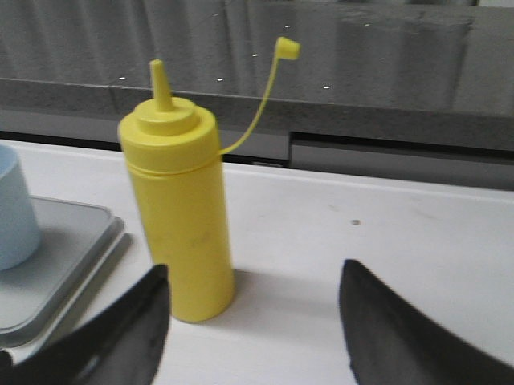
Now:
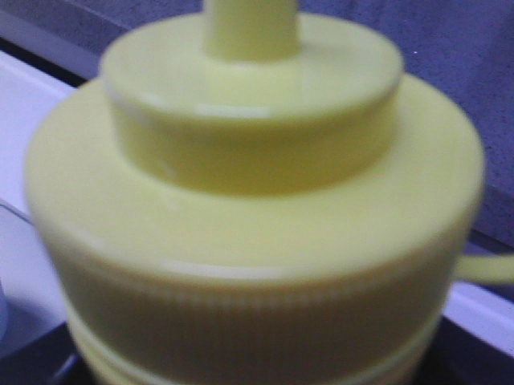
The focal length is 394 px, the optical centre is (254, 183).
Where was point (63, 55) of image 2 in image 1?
[24, 125]
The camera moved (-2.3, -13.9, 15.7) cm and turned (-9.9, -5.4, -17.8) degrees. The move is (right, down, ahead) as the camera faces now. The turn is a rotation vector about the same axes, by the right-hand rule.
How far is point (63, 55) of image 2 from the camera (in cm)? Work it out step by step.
Match in image 1: (24, 125)
Lens distortion: small
With the camera's turn undone = (24, 125) rotated by (9.9, 5.4, 17.8) degrees = (99, -5)
Parallax in y = -5 - 55 = -60 px
Pixels from centre = -5 - 183 = -188 px
Depth = (focal length × move down - pixels from centre × move ahead) / parallax = (394 × (-13.9) - (-188) × 15.7) / (-60) = (-5476.6 - (-2951.6)) / (-60) = -2525 / (-60) = 42.1 cm
